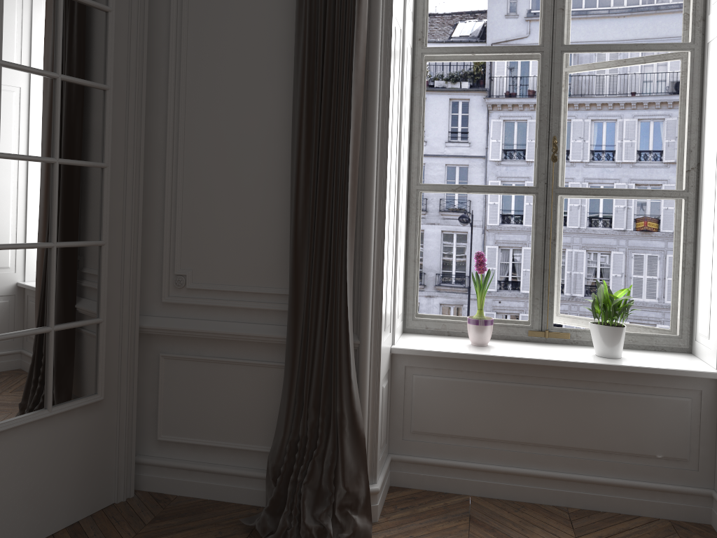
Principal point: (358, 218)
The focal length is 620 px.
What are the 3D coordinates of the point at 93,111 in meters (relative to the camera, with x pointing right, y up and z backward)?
(-1.11, 0.45, -2.60)

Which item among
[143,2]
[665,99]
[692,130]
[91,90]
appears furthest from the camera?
[665,99]

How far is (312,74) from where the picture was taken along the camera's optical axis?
8.84 feet

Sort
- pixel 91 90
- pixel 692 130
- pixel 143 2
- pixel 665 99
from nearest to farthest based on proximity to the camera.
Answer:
pixel 91 90
pixel 143 2
pixel 692 130
pixel 665 99

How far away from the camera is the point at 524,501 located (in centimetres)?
292

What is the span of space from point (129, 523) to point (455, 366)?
1590 mm

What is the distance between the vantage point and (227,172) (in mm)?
2849

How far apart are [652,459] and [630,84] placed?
3.96m

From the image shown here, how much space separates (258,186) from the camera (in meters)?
2.82

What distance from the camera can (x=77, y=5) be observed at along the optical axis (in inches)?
99.0

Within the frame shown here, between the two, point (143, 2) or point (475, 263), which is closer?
point (143, 2)

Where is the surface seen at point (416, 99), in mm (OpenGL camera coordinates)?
(311, 640, -3333)

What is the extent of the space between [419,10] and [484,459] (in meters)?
2.32

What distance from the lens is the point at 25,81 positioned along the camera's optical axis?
233 cm

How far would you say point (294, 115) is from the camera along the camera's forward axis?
2718 mm

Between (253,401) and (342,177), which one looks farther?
(253,401)

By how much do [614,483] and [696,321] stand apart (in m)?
0.89

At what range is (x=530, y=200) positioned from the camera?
602cm

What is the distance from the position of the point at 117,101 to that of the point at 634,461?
284cm

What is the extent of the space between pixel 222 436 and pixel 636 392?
1.92 metres

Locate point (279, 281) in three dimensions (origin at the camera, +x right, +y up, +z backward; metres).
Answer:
(-0.36, -0.29, -2.80)

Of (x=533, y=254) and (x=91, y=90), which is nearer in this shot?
(x=91, y=90)

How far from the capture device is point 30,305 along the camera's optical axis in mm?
2379
